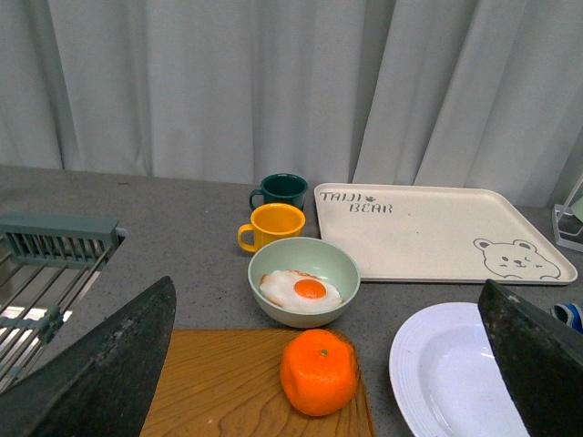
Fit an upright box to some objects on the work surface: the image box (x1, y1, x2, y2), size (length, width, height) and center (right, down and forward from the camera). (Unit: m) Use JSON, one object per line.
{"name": "light green bowl", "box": [248, 237, 361, 329], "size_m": [0.131, 0.129, 0.056], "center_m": [0.016, 0.089, 0.454]}

